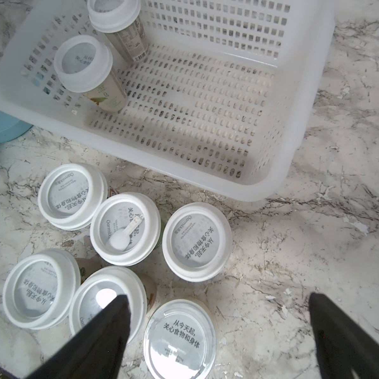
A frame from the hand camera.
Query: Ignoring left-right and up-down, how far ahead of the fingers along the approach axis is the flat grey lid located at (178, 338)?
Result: 5.9cm
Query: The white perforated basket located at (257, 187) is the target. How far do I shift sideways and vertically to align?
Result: 3.6cm to the right, 0.5cm up
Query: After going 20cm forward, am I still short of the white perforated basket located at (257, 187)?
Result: No
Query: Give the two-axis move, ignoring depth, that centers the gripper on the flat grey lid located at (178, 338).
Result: 3.5cm to the left, 12.2cm down
